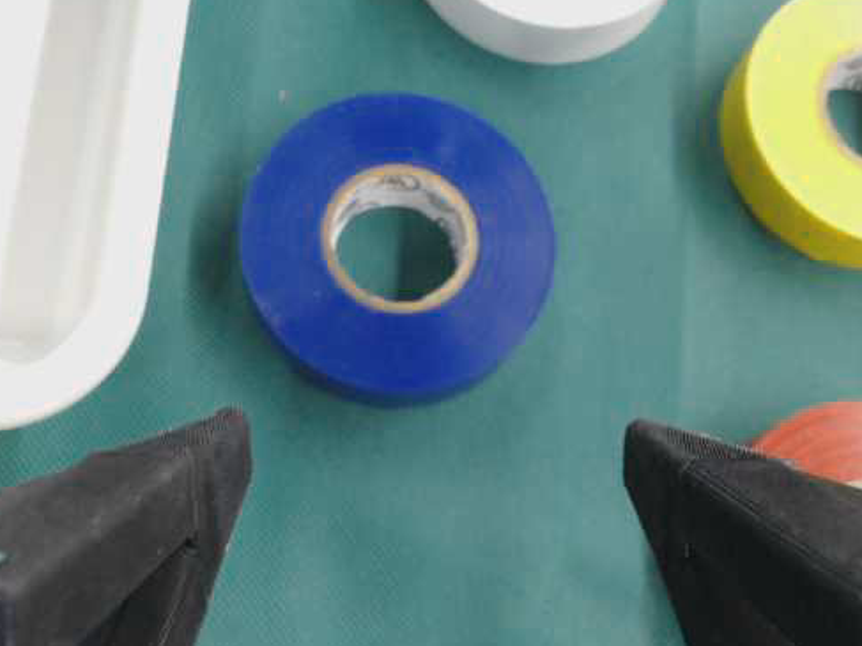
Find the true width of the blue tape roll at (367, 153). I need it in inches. 2.9
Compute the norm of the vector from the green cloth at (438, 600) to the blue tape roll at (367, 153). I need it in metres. 0.107
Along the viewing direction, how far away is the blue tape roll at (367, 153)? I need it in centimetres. 26.9
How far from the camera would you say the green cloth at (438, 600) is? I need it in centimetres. 26.5
